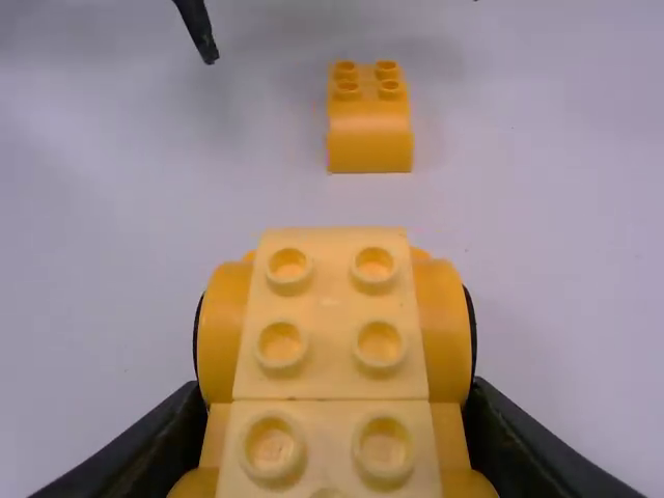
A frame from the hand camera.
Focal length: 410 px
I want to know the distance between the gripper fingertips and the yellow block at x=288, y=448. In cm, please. 3.4 cm from the fingertips.
